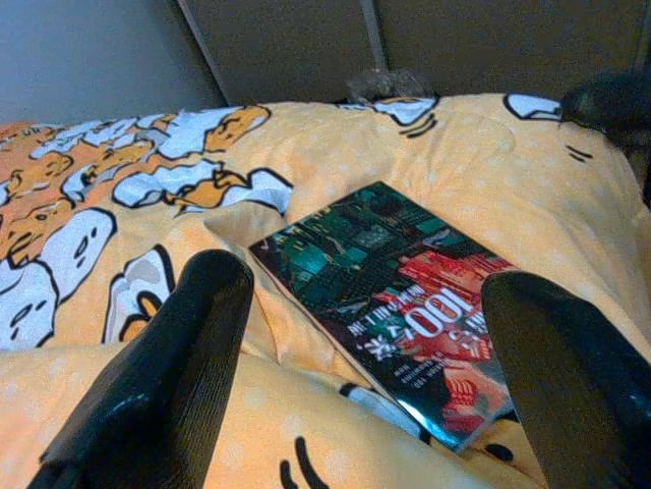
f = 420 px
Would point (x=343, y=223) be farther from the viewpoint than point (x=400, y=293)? yes
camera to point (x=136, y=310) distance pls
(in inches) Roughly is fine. 12
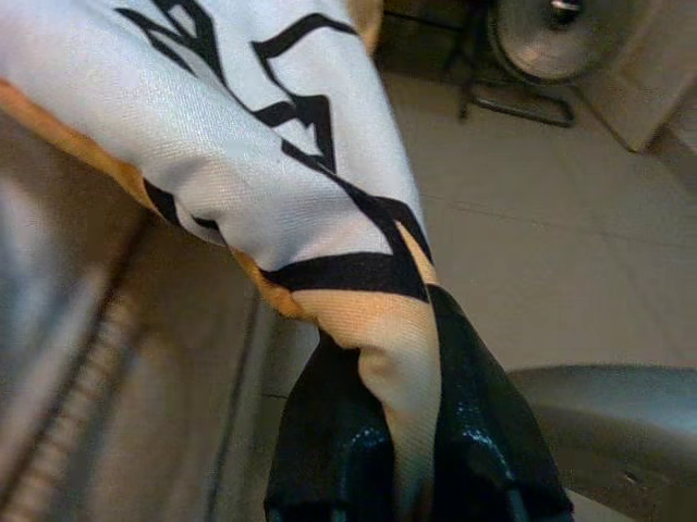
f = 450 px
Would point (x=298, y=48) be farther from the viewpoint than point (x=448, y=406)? yes
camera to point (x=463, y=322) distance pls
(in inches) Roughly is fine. 3
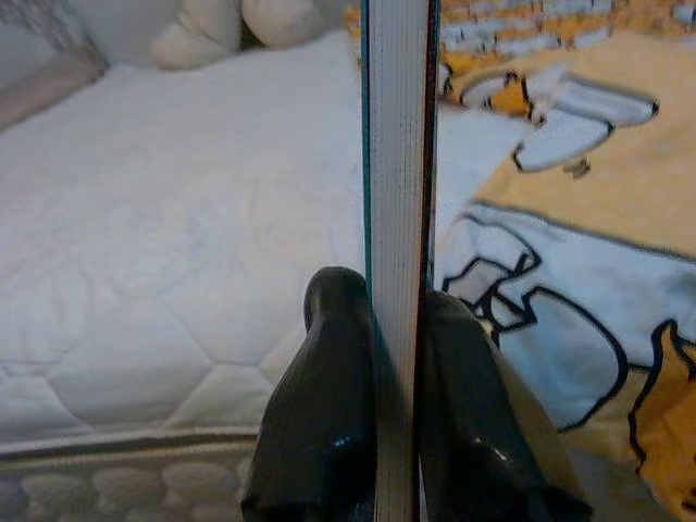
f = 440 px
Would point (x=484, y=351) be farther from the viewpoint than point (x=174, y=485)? no
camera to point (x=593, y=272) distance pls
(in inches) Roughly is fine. 13
